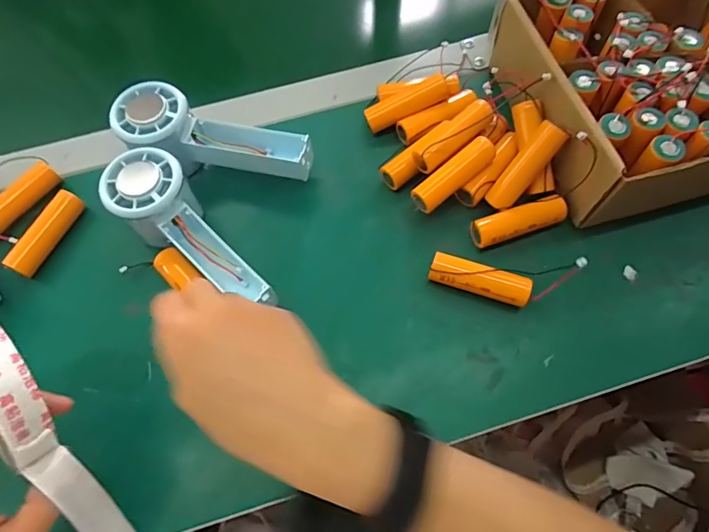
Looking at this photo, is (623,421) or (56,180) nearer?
(56,180)

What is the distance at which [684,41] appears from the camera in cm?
34.6

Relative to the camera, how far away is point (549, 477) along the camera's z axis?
76.7 centimetres

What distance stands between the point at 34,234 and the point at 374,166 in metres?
0.275

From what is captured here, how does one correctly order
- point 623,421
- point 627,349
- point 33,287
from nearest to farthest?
point 627,349
point 33,287
point 623,421

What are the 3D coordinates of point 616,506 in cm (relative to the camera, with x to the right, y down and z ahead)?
(41.5, 38.2, 73.5)

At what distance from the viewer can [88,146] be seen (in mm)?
417

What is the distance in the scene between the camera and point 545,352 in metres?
0.328

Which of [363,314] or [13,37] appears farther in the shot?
[13,37]

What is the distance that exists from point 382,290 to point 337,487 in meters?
0.167

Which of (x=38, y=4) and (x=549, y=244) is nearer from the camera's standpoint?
(x=549, y=244)

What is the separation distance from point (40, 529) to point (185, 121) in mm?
275

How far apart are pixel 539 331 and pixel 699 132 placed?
0.171 metres

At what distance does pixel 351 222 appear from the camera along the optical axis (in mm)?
374

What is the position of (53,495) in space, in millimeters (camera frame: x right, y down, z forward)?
(-155, 118, 239)

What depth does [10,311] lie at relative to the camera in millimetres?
349

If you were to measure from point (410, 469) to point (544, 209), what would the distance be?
227mm

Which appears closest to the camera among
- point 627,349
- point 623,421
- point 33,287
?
point 627,349

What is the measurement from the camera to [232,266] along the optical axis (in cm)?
33.4

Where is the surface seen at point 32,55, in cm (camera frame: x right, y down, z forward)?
(-63.2, -41.3, 90.9)

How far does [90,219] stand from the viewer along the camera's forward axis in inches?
15.12

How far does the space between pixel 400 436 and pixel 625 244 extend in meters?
0.265

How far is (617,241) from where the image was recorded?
0.369 meters
